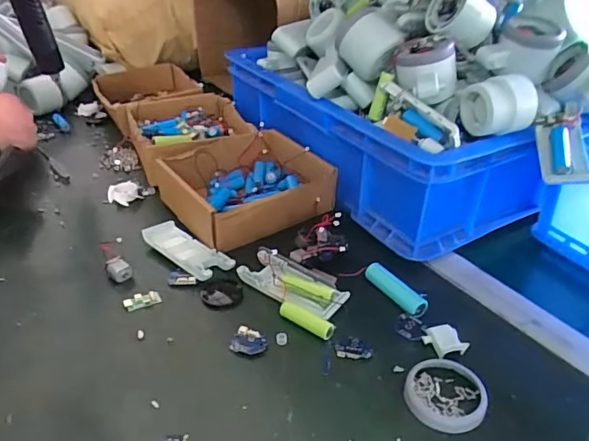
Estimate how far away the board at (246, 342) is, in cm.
41.4
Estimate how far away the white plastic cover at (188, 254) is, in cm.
51.0
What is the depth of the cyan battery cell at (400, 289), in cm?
46.3
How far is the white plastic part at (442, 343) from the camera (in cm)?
41.5
